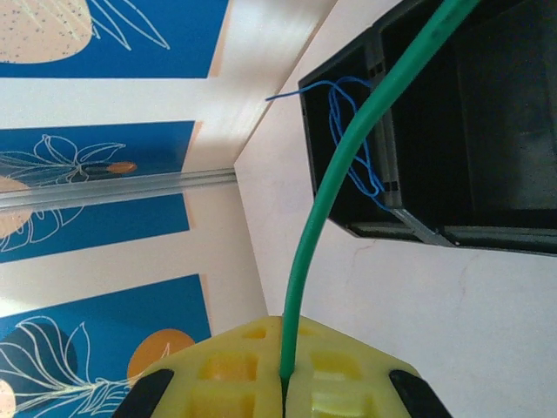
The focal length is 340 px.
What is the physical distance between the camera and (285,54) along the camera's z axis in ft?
1.650

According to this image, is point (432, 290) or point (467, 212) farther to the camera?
point (432, 290)

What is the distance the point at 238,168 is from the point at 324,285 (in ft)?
1.356

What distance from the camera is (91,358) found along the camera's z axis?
2.324ft

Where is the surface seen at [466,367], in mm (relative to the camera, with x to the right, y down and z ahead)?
(178, 148, 318)

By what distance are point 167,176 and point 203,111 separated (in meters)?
0.289

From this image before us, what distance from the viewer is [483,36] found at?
0.840 feet

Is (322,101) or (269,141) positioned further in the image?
(269,141)

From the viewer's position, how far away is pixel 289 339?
0.235 feet

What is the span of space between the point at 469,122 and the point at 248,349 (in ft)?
0.912

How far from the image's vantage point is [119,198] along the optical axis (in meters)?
0.809

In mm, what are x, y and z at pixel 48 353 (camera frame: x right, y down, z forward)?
(-463, 294, 686)

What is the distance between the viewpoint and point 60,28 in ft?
1.200

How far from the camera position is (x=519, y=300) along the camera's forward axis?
10.39 inches

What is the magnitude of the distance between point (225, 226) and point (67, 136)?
0.420 meters

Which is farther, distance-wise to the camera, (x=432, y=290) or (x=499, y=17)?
(x=432, y=290)

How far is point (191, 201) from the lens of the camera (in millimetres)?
872
